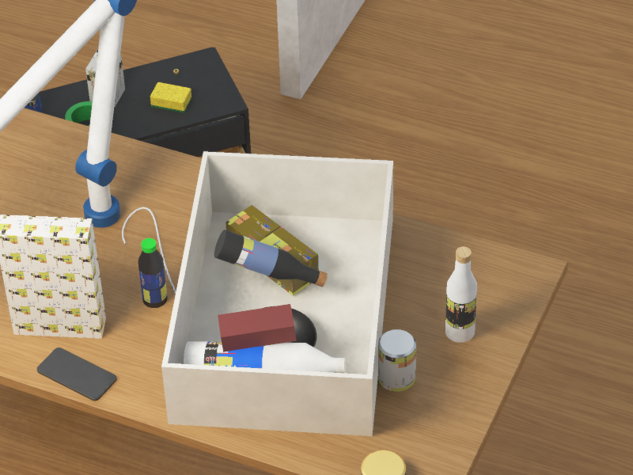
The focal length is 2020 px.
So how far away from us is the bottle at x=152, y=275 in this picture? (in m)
4.10 m
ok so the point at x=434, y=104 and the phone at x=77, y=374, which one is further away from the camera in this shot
the point at x=434, y=104
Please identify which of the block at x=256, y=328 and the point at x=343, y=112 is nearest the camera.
the block at x=256, y=328
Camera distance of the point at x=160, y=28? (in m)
6.13 m
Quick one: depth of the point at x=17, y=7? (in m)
6.21 m
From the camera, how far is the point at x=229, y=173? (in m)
4.28 m
